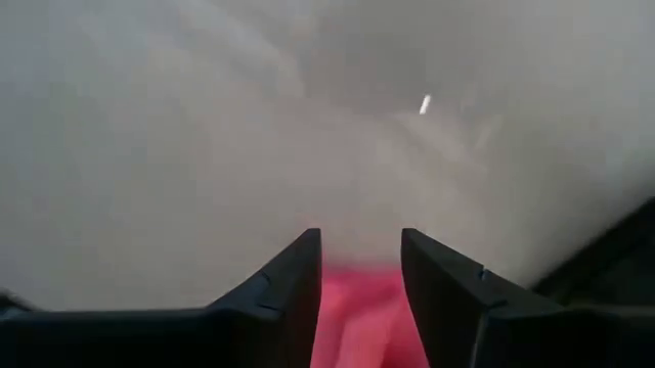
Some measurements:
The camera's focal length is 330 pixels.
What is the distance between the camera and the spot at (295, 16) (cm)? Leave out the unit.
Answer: 19.2
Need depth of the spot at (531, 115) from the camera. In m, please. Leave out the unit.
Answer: 0.203
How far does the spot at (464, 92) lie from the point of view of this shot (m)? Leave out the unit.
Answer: 0.201
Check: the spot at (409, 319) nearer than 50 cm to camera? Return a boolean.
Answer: True
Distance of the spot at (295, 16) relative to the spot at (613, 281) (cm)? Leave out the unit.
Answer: 24.8
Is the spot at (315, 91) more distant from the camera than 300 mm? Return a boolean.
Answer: False
